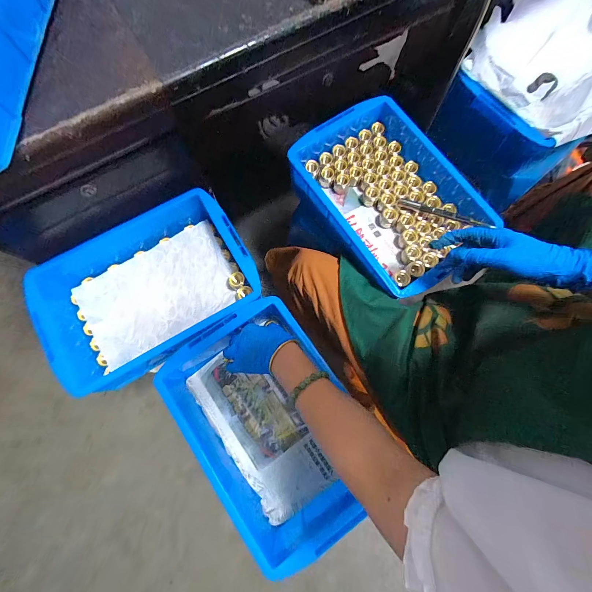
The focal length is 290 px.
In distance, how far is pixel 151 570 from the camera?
872 mm

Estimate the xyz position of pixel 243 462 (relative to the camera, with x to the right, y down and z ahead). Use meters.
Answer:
(-0.095, 0.301, 0.524)

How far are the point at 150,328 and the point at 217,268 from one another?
0.17 metres

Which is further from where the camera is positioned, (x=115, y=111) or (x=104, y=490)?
(x=104, y=490)

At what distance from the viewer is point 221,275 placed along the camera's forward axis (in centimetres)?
57.0

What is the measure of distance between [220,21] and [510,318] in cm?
53.3

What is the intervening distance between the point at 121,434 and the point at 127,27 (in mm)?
1019

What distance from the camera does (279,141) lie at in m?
0.59

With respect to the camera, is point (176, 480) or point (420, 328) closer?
point (420, 328)

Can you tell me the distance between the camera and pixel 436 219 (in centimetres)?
55.3

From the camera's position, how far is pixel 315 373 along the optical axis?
38.2 cm

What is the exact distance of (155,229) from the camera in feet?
1.95

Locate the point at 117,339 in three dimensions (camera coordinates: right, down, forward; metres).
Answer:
(-0.330, 0.079, 0.536)

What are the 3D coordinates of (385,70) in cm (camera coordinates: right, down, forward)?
(18.0, -45.5, 58.6)

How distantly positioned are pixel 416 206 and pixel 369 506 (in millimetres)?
481

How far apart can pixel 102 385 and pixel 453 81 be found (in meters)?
0.85

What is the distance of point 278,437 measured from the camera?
0.54 meters

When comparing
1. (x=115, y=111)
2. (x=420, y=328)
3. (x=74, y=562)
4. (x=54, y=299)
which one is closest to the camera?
(x=115, y=111)

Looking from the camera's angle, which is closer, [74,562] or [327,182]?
[327,182]

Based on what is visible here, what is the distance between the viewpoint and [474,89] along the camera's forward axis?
0.56m

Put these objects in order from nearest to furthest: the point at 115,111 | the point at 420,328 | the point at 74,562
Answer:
the point at 115,111 < the point at 420,328 < the point at 74,562

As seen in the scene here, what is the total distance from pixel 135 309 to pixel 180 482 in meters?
0.71

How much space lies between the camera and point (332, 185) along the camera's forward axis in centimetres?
58.5
